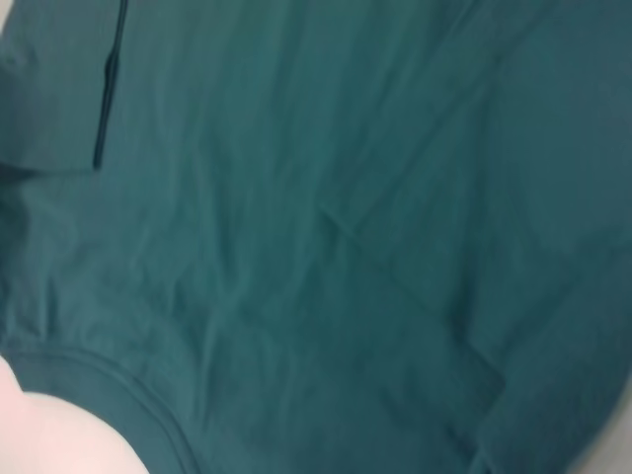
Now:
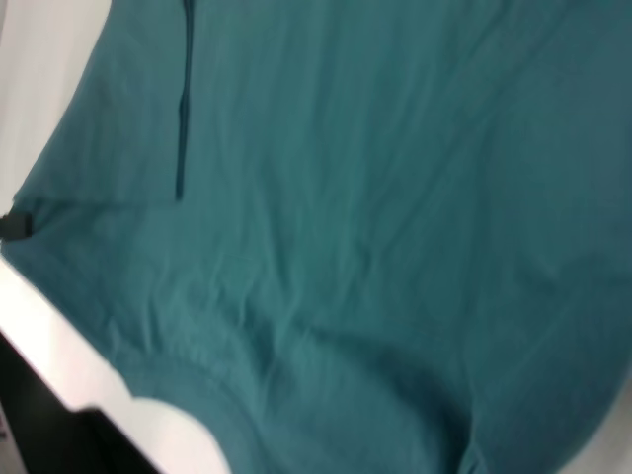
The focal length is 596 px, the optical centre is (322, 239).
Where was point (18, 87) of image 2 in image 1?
out of view
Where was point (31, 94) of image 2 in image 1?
out of view
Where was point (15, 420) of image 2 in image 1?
out of view
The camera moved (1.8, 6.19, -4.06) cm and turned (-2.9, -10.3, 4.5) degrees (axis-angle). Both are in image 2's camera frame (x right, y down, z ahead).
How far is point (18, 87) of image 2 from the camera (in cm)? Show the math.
Match in image 1: out of view, so can't triangulate
Depth by eye ~ 67.8 cm
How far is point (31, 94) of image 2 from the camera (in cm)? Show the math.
Match in image 1: out of view, so can't triangulate
Depth by eye ~ 64.2 cm
